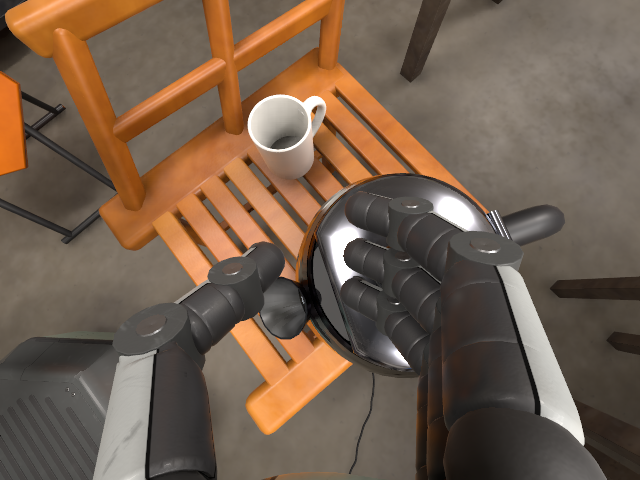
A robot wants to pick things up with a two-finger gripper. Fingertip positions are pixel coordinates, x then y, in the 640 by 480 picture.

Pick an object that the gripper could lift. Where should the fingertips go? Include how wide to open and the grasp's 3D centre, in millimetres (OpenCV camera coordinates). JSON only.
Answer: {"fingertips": [[251, 146], [315, 126]], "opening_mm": 90, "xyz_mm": [-49, -140, 377]}

